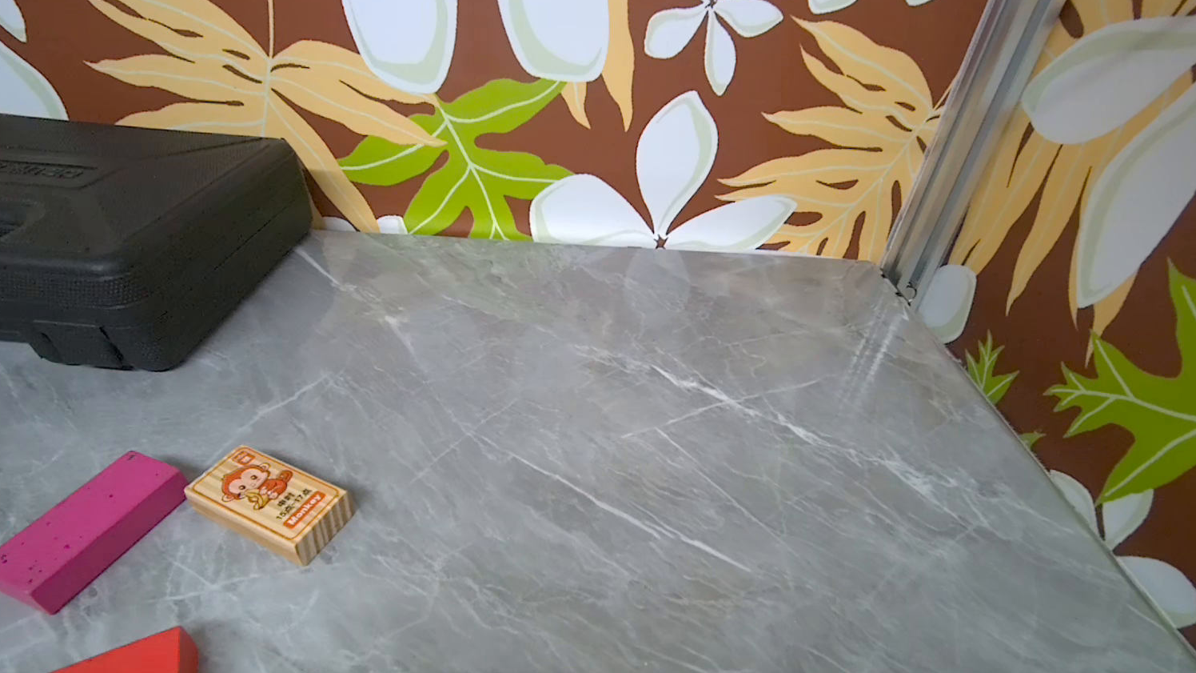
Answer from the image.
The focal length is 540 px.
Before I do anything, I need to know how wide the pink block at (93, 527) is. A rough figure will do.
About 3 cm

